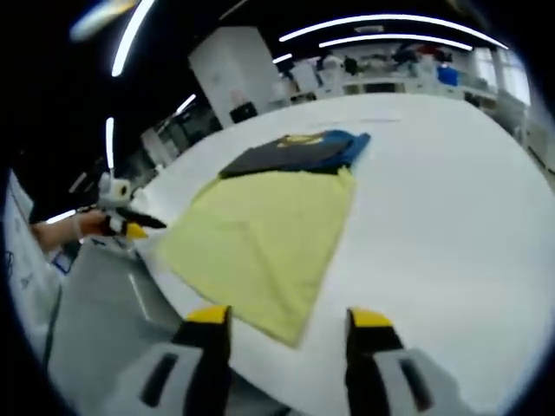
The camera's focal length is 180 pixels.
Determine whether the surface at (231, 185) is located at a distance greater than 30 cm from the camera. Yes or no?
Yes.
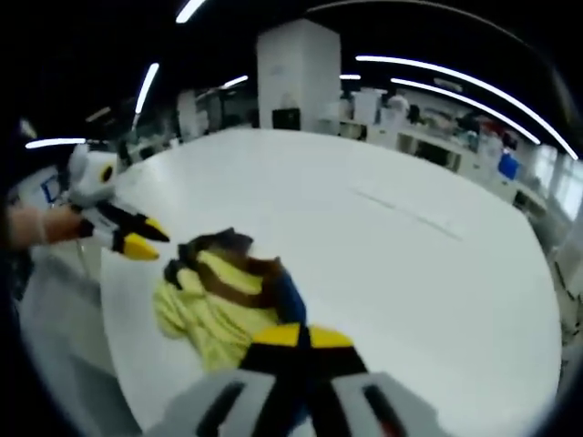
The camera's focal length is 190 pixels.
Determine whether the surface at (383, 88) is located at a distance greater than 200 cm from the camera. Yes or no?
Yes.
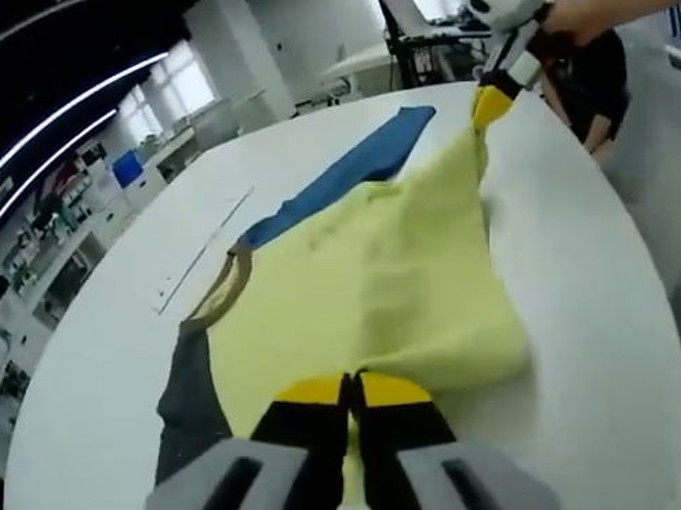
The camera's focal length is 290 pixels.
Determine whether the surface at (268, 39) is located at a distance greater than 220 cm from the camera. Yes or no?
Yes.
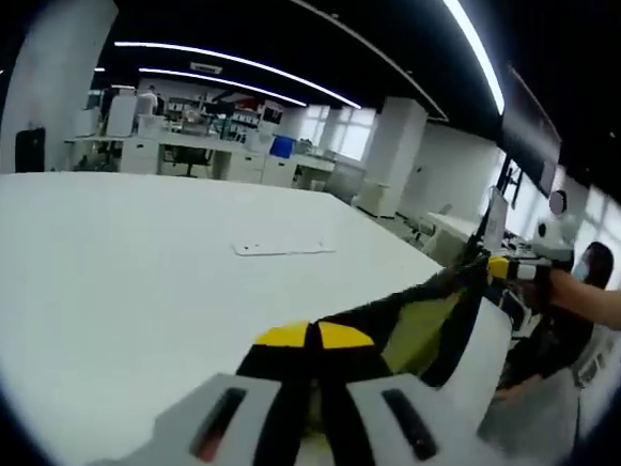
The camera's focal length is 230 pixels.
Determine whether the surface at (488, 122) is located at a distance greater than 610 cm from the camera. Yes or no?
No.
